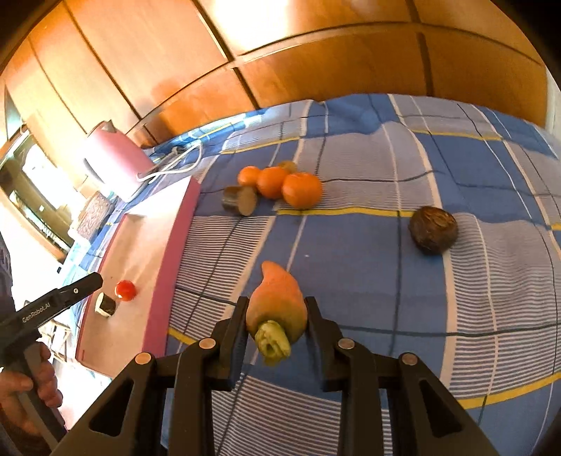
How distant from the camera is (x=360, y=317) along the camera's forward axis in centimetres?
13.5

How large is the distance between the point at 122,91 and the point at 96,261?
519 mm

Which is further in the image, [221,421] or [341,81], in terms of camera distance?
[341,81]

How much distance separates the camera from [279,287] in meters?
0.118

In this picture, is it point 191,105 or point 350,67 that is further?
point 191,105

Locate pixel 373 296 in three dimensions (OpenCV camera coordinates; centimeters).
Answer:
(7.0, 3.7, 14.1)

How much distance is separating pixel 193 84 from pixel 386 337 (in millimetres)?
603

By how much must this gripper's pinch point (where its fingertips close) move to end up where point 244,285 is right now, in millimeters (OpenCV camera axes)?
(-28, 0, 59)

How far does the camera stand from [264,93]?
395mm

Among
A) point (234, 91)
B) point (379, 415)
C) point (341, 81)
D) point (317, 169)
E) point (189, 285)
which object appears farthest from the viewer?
point (234, 91)

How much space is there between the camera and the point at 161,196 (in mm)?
334

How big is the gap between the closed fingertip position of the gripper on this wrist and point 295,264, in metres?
0.061

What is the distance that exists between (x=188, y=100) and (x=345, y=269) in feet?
1.820

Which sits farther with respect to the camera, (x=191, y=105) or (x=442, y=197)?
(x=191, y=105)

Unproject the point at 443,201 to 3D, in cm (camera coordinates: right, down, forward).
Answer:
(15.3, -3.9, 15.1)

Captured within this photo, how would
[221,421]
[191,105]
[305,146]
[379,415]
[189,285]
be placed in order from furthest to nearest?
[191,105] > [305,146] > [189,285] > [221,421] > [379,415]

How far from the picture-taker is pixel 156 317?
0.585ft

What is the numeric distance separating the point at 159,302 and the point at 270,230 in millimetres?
136

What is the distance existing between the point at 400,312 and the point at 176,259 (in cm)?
23.0

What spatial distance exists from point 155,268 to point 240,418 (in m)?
0.214

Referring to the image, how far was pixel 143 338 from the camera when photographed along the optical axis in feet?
0.504

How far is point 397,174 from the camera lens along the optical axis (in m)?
0.199

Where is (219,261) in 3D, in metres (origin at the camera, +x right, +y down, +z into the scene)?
(-0.058, 0.017, 0.219)

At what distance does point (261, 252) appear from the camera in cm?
20.8

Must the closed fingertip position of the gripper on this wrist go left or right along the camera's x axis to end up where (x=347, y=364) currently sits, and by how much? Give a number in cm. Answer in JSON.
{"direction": "right", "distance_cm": 2.6}

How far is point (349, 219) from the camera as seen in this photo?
7.55 inches

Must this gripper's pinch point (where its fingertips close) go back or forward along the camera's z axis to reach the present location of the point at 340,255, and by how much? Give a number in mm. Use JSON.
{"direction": "forward", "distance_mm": 45}
